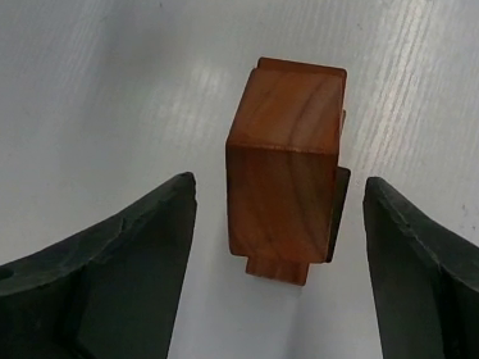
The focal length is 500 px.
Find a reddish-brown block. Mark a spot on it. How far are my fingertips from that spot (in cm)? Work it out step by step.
Where the fingertips would meet: pixel (278, 188), depth ≈ 14.9 cm
Reddish-brown block: pixel (283, 135), depth ≈ 13.6 cm
Forward = object depth - fingertip depth = 13.6 - 14.9 = -1.3 cm
Right of the fingertips ≈ 0.2 cm
Down from the fingertips ≈ -1.6 cm
Distance = √(forward² + right² + down²) = √((-1.3)² + 0.2² + (-1.6)²) = 2.1 cm
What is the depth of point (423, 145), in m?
0.263
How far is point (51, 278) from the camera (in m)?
0.074
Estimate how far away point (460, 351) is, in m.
0.062
